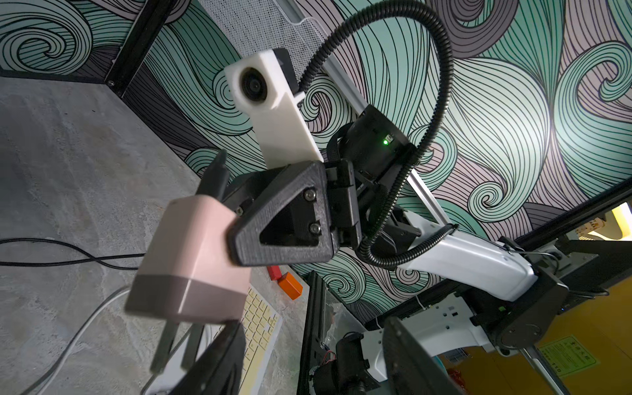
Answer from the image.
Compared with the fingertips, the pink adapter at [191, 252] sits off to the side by 4.4 centimeters to the left.
